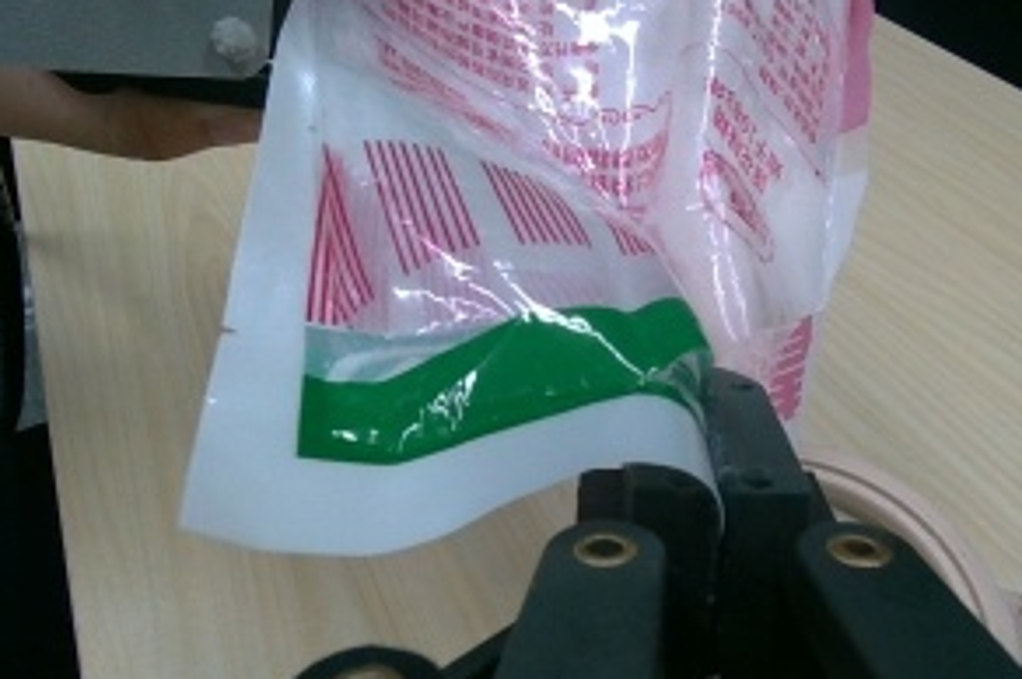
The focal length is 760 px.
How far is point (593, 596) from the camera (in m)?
0.066
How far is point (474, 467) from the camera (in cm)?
10.3
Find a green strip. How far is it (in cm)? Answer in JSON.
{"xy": [565, 358], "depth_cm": 11.0}
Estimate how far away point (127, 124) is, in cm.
15.7
